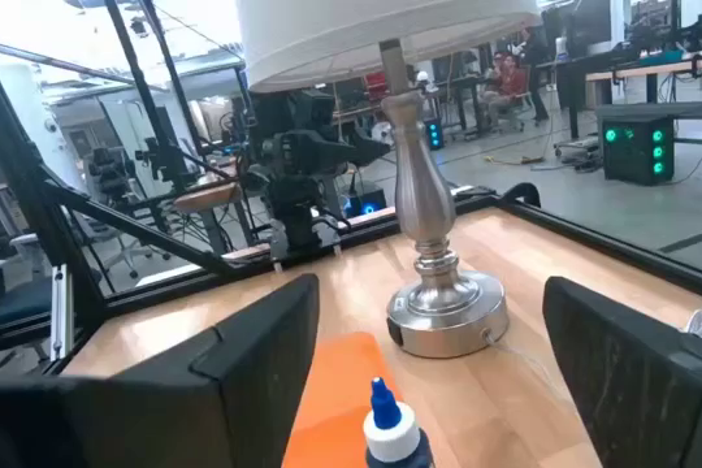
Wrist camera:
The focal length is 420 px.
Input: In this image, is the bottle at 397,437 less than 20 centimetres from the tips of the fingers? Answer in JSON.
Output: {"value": true}
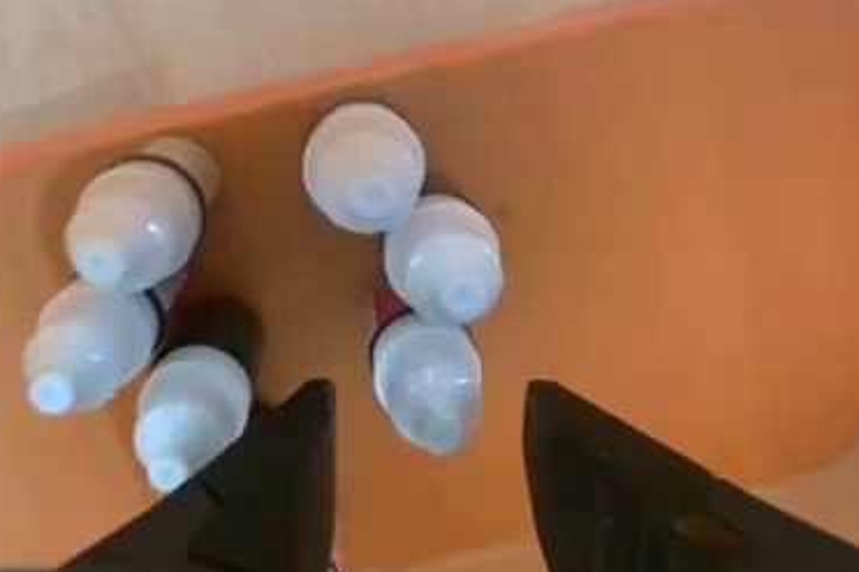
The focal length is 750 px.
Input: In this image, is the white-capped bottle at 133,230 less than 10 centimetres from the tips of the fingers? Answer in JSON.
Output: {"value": true}
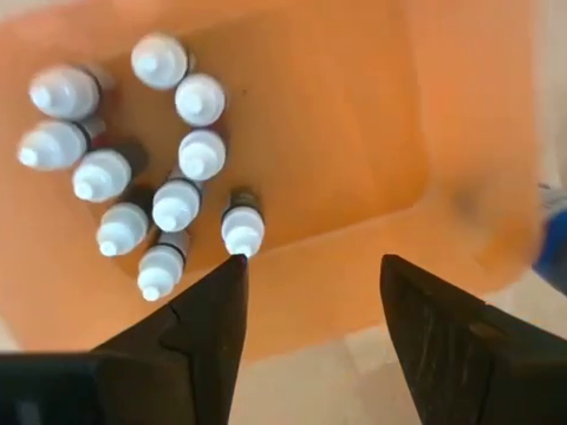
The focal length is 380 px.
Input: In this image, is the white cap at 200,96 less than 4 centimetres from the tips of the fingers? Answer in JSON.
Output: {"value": false}
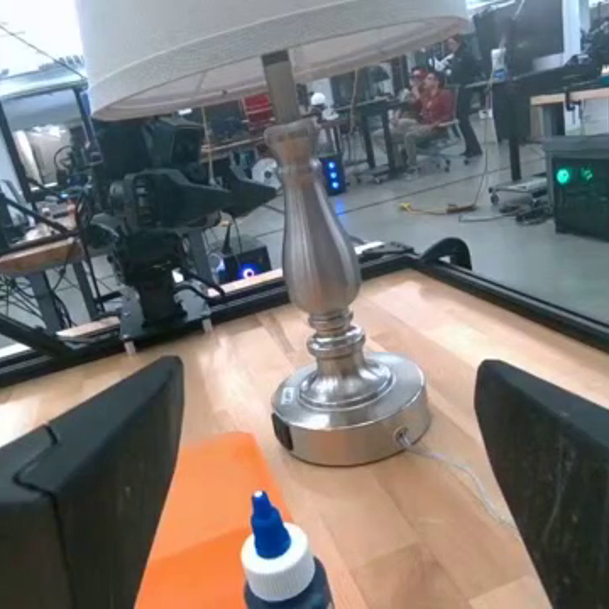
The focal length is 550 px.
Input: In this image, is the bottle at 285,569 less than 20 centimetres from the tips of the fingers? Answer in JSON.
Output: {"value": true}
